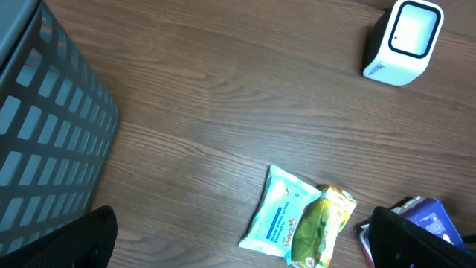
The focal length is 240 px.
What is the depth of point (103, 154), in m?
0.358
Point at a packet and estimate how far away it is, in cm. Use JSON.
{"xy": [288, 194], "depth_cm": 37.3}
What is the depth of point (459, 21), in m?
0.505
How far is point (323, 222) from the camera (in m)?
0.355
